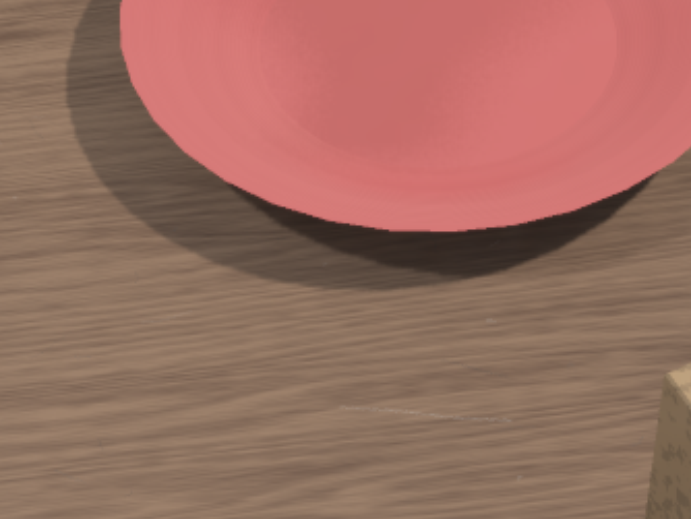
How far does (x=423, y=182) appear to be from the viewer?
60.9 centimetres

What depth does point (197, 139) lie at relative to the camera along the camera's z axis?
1.990ft

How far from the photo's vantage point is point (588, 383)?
1.844 ft

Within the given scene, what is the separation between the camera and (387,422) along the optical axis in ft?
1.824

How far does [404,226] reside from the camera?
574 mm
